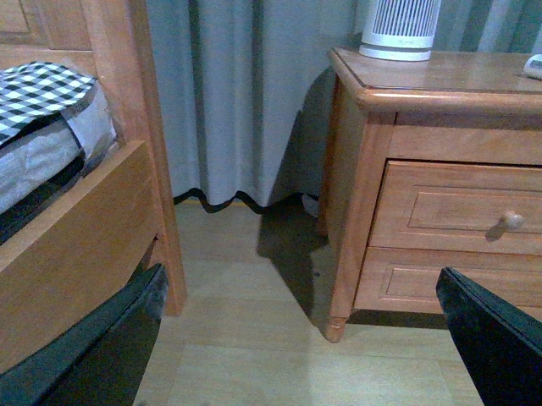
Relative to the camera, is the point at (x=22, y=291) farther off than the point at (x=173, y=293)?
Options: Yes | No
=> No
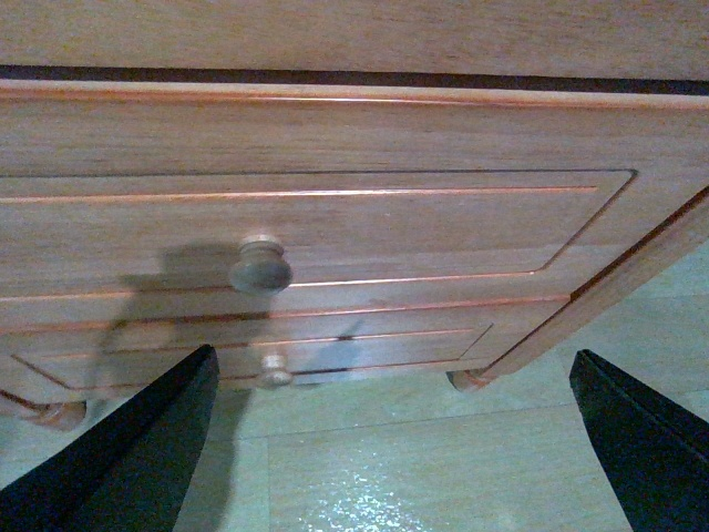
Relative to the camera, is the point at (x=150, y=135) farther off than the drawer at pixel (x=334, y=221)?
Options: Yes | No
=> No
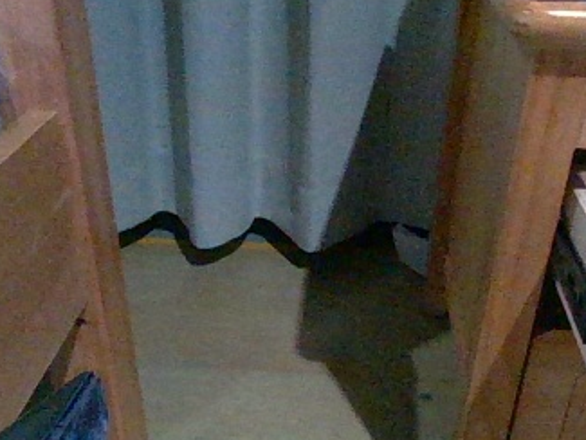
Relative to the camera, is the point at (x=64, y=338) farther off than the point at (x=338, y=82)?
Options: No | Yes
=> No
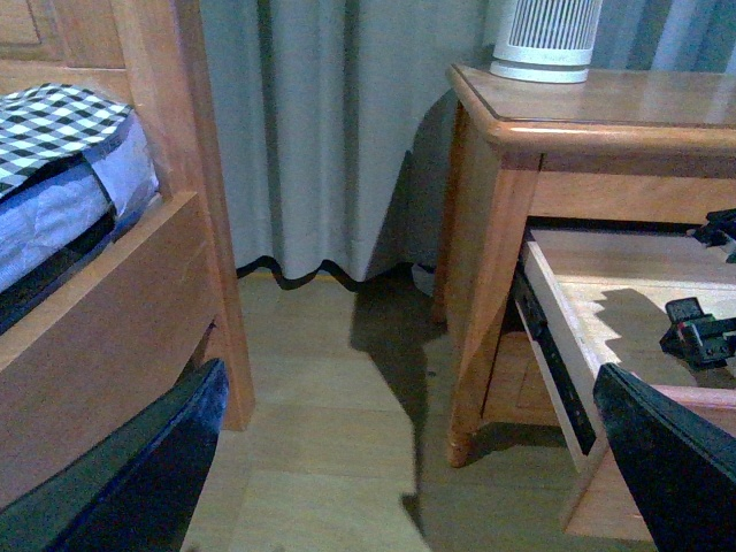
Relative to the camera, is the open drawer at pixel (x=598, y=311) farther off than the point at (x=395, y=308)?
Options: No | Yes
=> No
